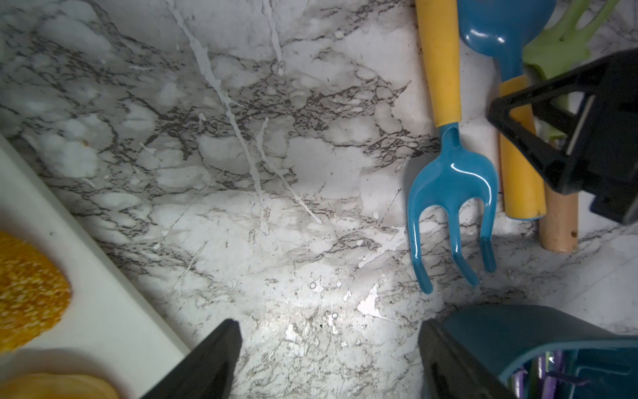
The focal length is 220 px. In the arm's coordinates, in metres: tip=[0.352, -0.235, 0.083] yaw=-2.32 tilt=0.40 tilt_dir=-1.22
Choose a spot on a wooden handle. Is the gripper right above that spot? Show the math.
Wooden handle: at (559, 223)
Where the gripper would land: (306, 263)
Gap right in the image ≈ 0.198 m
Gap up in the image ≈ 0.025 m
Image right, in the arm's axes = (cos(yaw), sin(yaw)) = (cos(-2.32), sin(-2.32)) = (-0.681, -0.732)
Image up, in the arm's axes = (-sin(yaw), cos(yaw)) = (0.732, -0.681)
Move = gap right × image right + gap up × image up = 0.198 × (-0.681, -0.732) + 0.025 × (0.732, -0.681) = (-0.117, -0.162) m
New position = tip + move = (0.352, -0.235) + (-0.117, -0.162) = (0.235, -0.397) m
Distance to move = √((-0.117)² + (-0.162)²) = 0.200 m
Lined up (within 0.02 m)? 0.200 ≥ 0.02, so no
